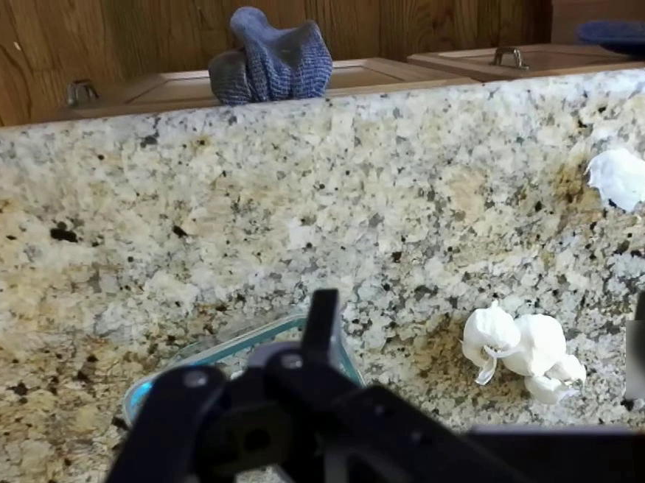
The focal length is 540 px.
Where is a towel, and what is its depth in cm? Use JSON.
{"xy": [272, 58], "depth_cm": 47.9}
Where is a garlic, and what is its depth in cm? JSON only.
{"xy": [536, 346], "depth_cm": 46.7}
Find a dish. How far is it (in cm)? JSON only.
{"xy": [229, 352], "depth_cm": 38.0}
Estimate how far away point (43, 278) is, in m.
0.393
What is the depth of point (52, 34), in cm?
110.3
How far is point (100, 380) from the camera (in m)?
0.433
